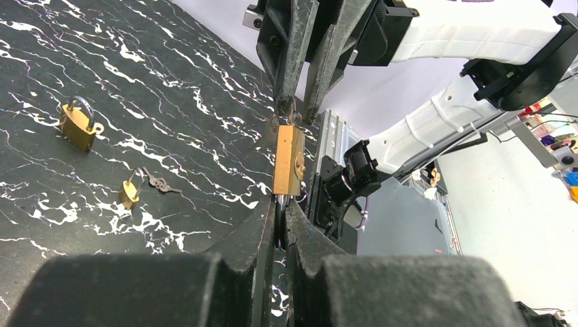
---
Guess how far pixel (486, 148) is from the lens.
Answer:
2.815m.
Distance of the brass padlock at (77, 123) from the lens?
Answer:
0.349m.
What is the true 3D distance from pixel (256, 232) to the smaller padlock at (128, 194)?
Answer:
0.322m.
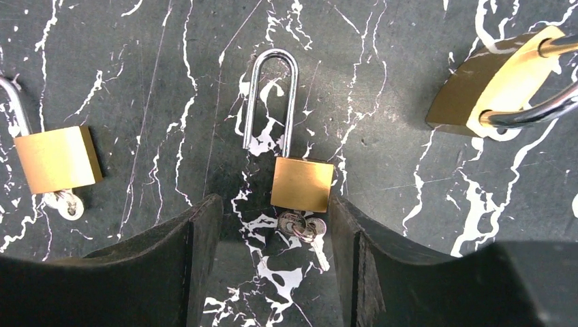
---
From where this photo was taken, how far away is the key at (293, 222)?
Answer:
0.162m.
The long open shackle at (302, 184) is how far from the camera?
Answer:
0.151m.
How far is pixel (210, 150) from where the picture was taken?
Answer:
0.161m.
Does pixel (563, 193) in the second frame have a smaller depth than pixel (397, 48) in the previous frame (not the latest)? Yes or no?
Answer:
Yes.
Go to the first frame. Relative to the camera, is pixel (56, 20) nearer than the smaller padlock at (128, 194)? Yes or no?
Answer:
No.
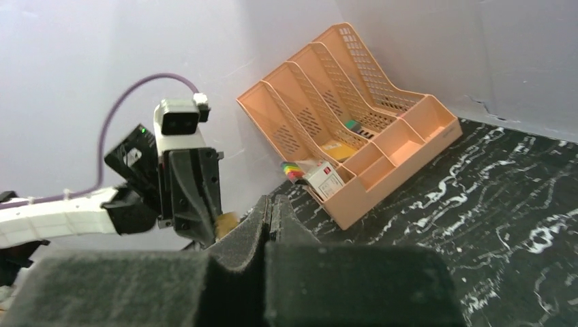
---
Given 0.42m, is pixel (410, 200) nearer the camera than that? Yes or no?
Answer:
No.
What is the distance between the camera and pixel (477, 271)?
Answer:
0.407m.
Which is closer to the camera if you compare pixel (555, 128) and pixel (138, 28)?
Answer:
Pixel (555, 128).
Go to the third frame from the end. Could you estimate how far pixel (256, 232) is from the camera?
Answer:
0.094m.
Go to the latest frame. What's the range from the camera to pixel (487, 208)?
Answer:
0.466m.
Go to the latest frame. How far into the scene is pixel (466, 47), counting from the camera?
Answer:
0.540m.
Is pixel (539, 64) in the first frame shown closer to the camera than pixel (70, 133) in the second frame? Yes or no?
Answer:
No.
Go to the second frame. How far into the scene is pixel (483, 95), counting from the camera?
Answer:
0.116m.
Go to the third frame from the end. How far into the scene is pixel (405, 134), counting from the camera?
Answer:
0.507m.
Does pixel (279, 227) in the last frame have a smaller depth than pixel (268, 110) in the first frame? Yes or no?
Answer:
Yes.
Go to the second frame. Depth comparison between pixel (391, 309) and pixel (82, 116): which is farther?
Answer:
Pixel (82, 116).
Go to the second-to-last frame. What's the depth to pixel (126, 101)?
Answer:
0.157m.
